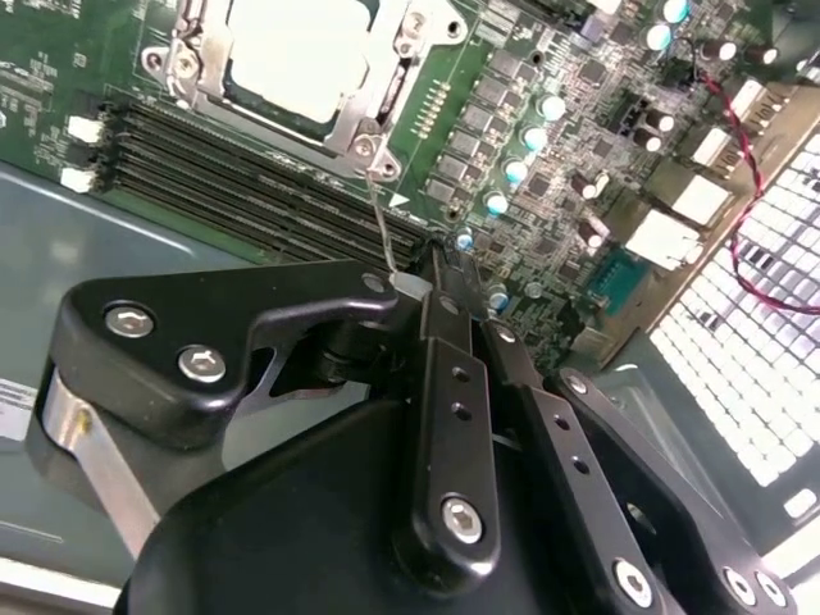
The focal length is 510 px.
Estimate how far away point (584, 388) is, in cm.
12.0
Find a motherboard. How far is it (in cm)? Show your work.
Location: (545, 133)
Edges: (64, 184), (724, 184)
Apparent size = 724 - 64 = 660 px
True size: about 24.6 cm
Depth = focal length * true size / apparent size = 510 * 24.6 / 660 = 19.0 cm
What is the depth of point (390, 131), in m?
0.194
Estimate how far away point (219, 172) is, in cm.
20.3
